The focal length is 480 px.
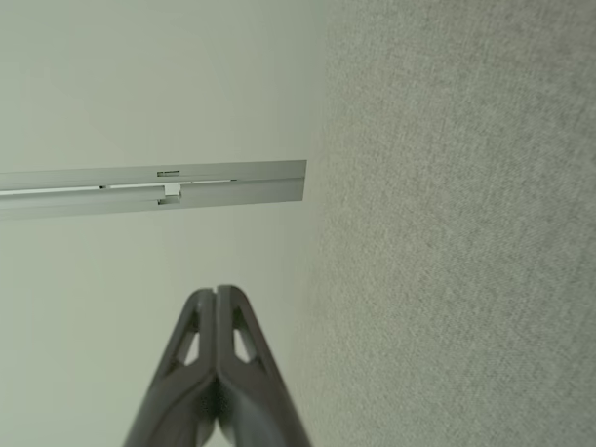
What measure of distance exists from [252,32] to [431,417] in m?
0.574

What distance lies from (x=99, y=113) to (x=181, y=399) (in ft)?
2.241

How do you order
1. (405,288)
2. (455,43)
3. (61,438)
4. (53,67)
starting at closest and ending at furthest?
(455,43), (405,288), (53,67), (61,438)

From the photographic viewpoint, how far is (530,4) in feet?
0.576

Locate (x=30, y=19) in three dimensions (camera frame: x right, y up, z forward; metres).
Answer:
(-0.345, 0.270, 0.591)

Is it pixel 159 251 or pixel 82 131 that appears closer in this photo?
pixel 82 131

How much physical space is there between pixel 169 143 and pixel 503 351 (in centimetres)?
61.6

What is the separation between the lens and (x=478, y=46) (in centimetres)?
20.0

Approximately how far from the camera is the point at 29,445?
0.953 meters

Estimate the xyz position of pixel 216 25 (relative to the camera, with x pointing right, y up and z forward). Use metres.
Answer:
(-0.110, 0.264, 0.657)

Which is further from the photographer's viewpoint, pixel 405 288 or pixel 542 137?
pixel 405 288

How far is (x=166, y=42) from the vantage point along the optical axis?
649 millimetres

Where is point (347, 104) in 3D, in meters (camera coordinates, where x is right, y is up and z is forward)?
(0.030, 0.074, 0.323)

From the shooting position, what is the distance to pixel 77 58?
2.062 ft

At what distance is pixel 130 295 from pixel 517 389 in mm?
754

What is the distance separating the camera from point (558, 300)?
0.549 feet

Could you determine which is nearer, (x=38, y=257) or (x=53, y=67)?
(x=53, y=67)

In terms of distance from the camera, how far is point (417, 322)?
0.243 meters

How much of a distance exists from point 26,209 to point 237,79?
1.260 feet

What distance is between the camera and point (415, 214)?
0.243 metres

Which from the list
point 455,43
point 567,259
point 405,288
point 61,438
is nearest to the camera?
point 567,259

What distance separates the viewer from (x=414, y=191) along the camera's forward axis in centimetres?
24.3

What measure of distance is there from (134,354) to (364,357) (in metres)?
0.723
